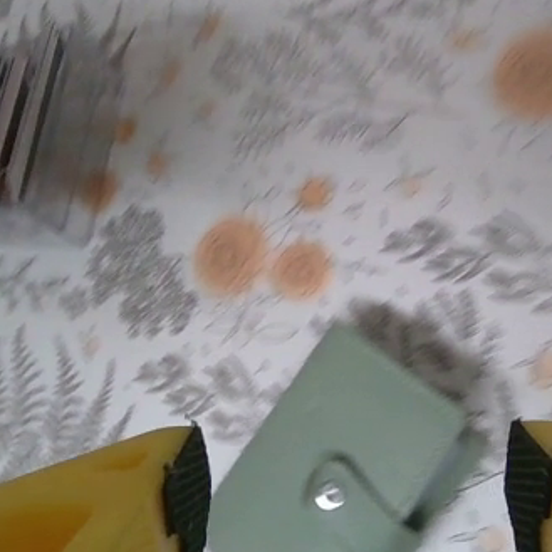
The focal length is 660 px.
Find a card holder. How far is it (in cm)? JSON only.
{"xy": [333, 497], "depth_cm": 24.8}
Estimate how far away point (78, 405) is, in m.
0.338
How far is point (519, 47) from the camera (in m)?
0.304
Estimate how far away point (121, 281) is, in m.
0.353
